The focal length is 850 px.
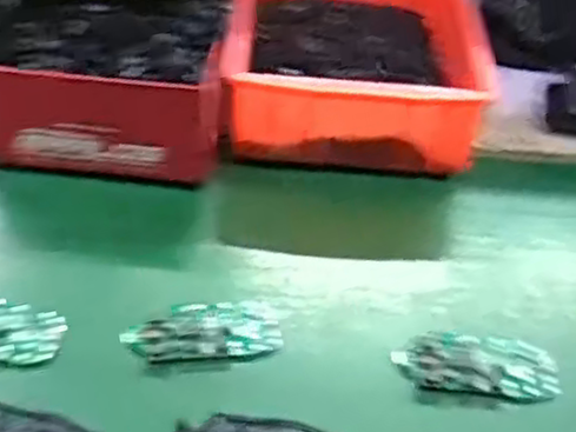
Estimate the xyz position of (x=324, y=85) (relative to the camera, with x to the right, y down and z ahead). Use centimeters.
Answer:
(2.8, -10.1, 66.4)

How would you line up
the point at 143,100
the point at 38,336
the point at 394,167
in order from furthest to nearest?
the point at 394,167 > the point at 143,100 > the point at 38,336

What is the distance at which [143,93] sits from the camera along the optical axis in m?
0.638

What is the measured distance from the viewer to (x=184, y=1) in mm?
729

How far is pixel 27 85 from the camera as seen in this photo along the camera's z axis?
627mm

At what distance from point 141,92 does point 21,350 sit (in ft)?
0.695

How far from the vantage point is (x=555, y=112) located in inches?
31.25

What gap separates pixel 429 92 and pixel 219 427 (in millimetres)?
304

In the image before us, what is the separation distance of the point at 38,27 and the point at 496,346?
1.506 feet

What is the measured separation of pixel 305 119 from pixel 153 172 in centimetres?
12.8

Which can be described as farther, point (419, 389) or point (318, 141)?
point (318, 141)

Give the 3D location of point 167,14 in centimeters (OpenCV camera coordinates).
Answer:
(-10.4, -17.5, 73.4)

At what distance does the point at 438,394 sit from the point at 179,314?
18.0cm

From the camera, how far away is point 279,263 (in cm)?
62.8

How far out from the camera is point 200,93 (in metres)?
0.637

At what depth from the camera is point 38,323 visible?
563 millimetres

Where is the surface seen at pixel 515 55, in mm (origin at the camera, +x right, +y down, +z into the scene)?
(249, -176, 952)

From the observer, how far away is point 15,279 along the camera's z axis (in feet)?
2.019

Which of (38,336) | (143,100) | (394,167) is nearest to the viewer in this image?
(38,336)

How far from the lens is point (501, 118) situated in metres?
0.772

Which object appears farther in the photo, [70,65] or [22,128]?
[70,65]

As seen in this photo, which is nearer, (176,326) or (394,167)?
(176,326)

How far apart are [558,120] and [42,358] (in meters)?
0.520
